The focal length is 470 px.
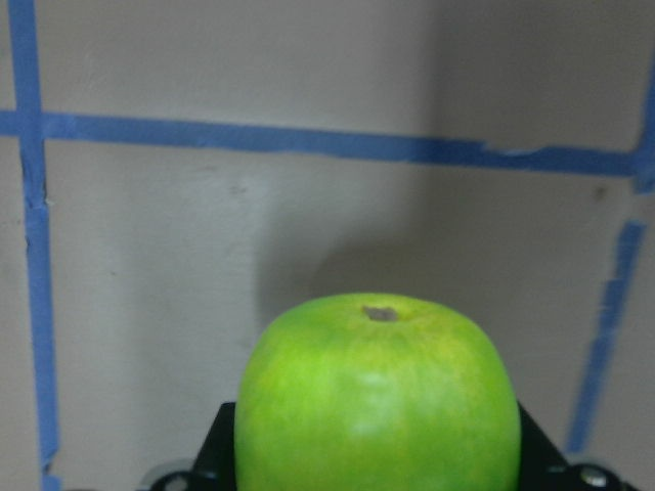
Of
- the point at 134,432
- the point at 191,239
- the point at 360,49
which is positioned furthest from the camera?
the point at 134,432

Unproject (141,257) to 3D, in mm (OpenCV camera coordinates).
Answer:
(-83, 4, 209)

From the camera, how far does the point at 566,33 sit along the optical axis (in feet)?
0.603

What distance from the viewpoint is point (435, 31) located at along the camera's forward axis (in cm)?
18.4

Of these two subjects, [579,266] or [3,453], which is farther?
[3,453]

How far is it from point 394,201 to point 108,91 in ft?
0.409

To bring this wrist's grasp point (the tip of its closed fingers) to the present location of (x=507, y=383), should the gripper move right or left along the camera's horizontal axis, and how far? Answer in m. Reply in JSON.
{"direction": "right", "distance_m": 0.043}

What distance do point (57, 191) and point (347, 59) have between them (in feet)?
0.438

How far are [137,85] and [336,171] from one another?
8.7 cm

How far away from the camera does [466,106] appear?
0.191 meters

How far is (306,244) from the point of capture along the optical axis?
0.206 meters

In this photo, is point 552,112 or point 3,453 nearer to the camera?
point 552,112

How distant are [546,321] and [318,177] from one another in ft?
0.395

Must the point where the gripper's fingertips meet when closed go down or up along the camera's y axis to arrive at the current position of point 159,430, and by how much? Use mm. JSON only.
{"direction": "down", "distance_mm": 31}

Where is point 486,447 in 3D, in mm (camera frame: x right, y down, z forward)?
(43, 55, 129)

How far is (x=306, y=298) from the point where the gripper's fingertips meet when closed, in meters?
0.067

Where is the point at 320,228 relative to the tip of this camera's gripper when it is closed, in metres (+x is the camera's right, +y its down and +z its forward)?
(-0.016, -0.066, 0.044)

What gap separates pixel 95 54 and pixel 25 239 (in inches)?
3.38

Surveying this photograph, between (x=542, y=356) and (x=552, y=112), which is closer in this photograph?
(x=552, y=112)

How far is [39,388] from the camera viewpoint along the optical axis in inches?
8.87

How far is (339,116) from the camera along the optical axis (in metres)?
0.192

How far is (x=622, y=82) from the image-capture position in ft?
0.616

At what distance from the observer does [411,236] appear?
0.669 feet

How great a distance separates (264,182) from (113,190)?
6.5 centimetres

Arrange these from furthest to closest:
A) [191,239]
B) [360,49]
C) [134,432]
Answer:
[134,432] → [191,239] → [360,49]

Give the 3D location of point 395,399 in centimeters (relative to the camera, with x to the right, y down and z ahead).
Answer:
(1.8, 4.3, 13.4)

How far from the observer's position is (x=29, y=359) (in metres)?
0.222
